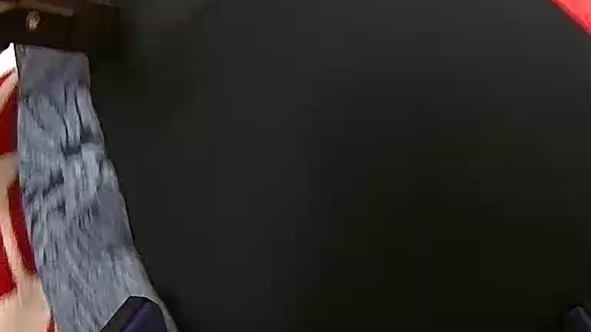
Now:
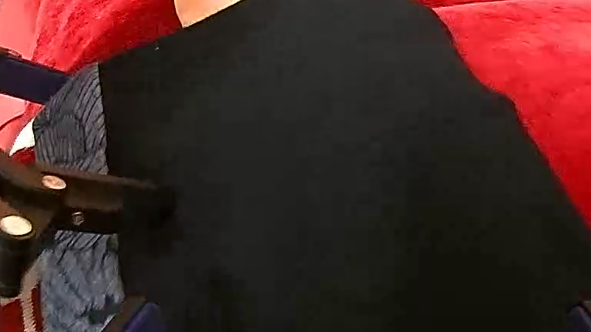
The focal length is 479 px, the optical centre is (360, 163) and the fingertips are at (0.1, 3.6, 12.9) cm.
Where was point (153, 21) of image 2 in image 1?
out of view
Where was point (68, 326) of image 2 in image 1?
[43, 169]
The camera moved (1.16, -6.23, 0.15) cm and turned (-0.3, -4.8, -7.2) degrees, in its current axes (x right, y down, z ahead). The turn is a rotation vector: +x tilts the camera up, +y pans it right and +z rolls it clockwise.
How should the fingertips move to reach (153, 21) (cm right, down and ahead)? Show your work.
Match in image 1: out of view, so can't triangulate
Estimated depth ≈ 23.5 cm
Right of the camera ≈ -11.3 cm
Down from the camera ≈ -7.7 cm
Offset = (right, down, depth) - fingertips = (-11.3, -7.7, 23.5) - (0.1, 3.6, 12.9) = (-11.4, -11.3, 10.6) cm
Between the fingers? no
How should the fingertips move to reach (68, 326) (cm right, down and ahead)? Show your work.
Match in image 1: (43, 169)
Lens distortion: too large to triangulate
Estimated depth ≈ 13.4 cm
Right of the camera ≈ -9.9 cm
Down from the camera ≈ 5.6 cm
Offset = (right, down, depth) - fingertips = (-9.9, 5.6, 13.4) - (0.1, 3.6, 12.9) = (-10.0, 2.0, 0.5) cm
Between the fingers? no
